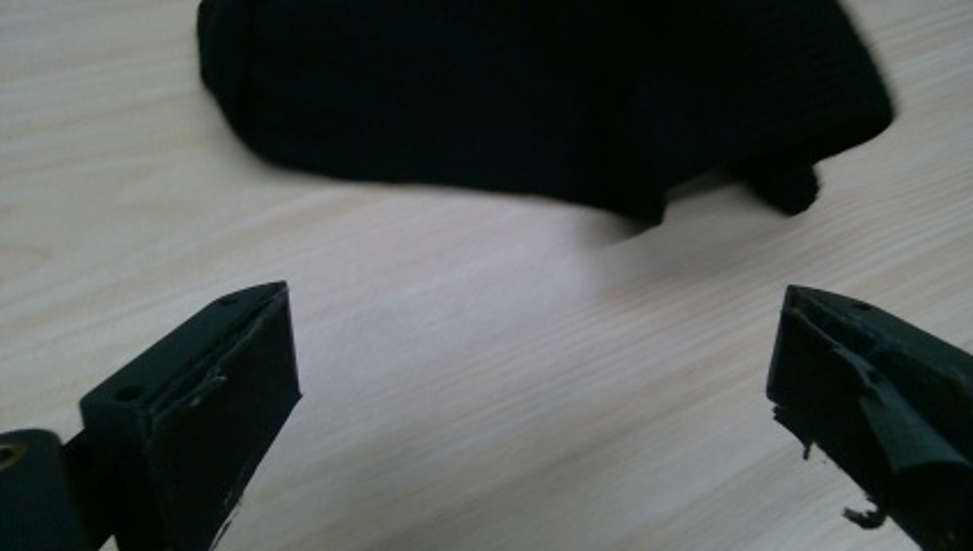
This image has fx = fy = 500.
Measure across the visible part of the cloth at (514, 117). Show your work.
Real size ≈ 20.1 cm
Edges: (223, 117), (893, 117)
Size in pixels = 893 - 223 = 670 px
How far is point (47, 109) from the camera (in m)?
0.169
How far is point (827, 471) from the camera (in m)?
0.128
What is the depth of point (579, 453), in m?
0.126
